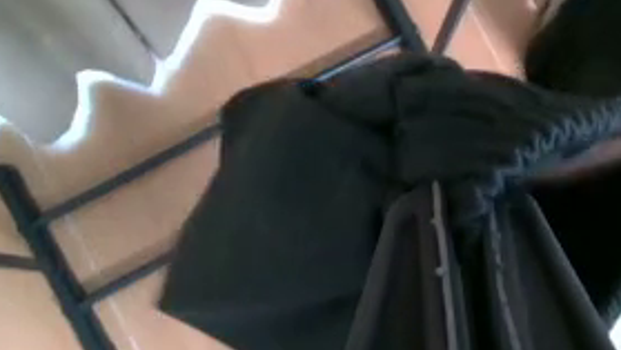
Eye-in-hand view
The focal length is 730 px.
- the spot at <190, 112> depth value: 1.38 meters
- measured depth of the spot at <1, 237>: 1.36 meters
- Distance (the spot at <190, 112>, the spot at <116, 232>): 0.26 meters
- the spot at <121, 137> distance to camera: 1.38 meters
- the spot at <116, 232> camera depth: 1.35 meters
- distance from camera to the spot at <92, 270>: 1.35 meters
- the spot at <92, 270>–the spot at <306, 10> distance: 0.62 meters
